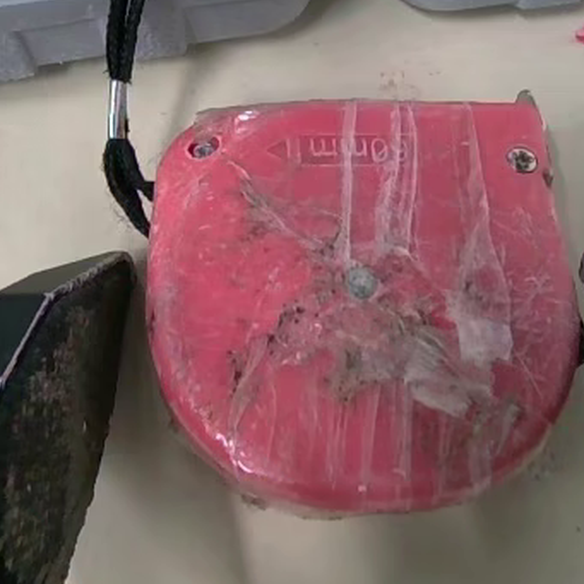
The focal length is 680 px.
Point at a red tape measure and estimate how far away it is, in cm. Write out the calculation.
Position in the image: (357, 302)
Edges: (148, 307), (576, 307)
Size in pixels = 576 - 148 = 428 px
Physical size: about 5.5 cm
Depth = focal length * physical size / size in pixels = 680 * 5.5 / 428 = 8.7 cm
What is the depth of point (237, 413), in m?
0.078
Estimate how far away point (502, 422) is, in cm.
7.9
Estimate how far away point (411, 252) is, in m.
0.085
